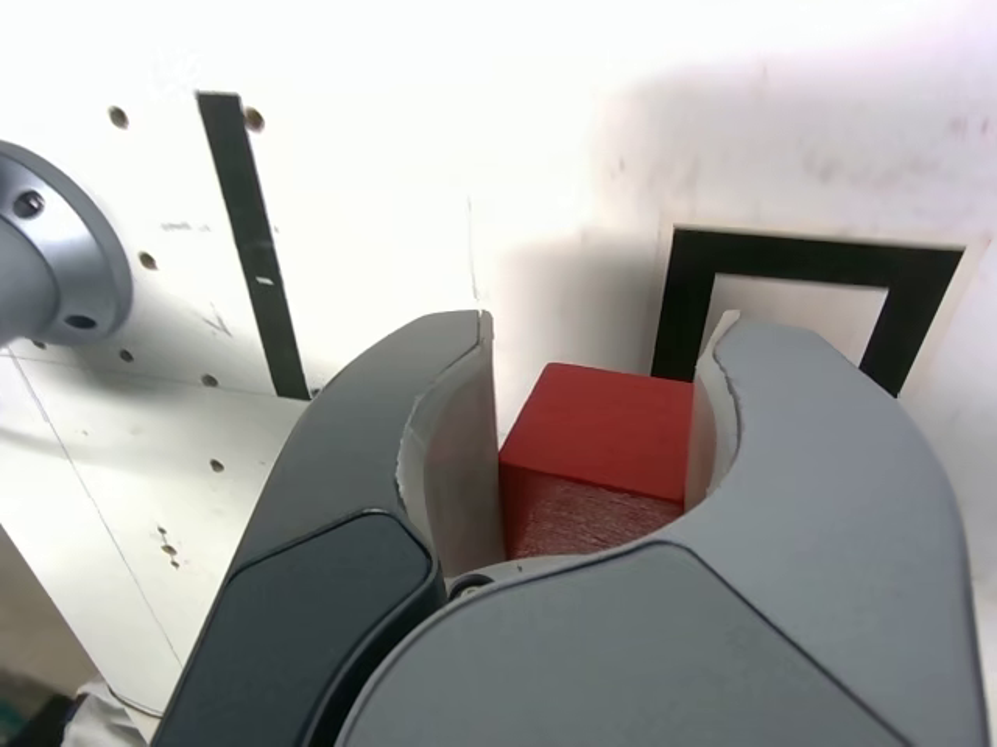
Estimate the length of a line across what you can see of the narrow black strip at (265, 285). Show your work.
Real size ~ 14.7 cm
Opposite edges: (217, 94), (293, 397)
Apparent size = sqrt((293 - 217)**2 + (397 - 94)**2) = 312 px
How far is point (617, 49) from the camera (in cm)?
19.8
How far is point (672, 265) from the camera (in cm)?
23.4
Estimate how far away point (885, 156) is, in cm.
19.7
